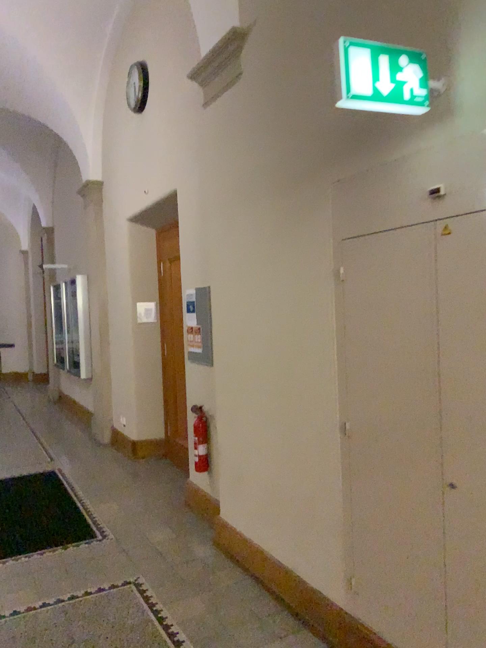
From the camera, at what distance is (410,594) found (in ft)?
7.05

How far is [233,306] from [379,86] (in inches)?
74.4

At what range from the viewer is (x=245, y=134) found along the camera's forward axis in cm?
319

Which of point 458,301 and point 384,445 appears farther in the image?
point 384,445

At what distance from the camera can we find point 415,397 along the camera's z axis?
2.08 meters

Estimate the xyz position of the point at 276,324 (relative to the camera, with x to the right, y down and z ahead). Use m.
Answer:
(0.19, 0.04, 2.98)

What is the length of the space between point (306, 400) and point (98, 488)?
9.21ft

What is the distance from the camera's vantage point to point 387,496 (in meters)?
2.24

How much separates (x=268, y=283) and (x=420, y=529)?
1487mm

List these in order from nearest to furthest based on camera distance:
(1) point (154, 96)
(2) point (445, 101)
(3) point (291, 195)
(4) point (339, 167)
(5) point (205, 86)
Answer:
(2) point (445, 101) → (4) point (339, 167) → (3) point (291, 195) → (5) point (205, 86) → (1) point (154, 96)

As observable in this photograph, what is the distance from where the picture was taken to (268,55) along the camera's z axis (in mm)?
2910

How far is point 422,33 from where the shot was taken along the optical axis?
1.99 meters

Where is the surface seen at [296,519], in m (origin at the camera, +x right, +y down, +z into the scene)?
(0.29, 1.08, 2.88)

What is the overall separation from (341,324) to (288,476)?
0.97 meters

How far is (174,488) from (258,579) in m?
1.75

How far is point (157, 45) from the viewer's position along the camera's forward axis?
4.76m

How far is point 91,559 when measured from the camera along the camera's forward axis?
3477 mm

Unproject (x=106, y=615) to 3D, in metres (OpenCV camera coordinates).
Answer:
(-0.72, 1.59, 2.87)

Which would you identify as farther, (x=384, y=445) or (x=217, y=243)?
(x=217, y=243)

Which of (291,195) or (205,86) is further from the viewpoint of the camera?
(205,86)

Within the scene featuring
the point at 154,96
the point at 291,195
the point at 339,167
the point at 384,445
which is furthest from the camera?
the point at 154,96

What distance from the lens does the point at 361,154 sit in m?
2.29

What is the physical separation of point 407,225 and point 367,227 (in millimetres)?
243
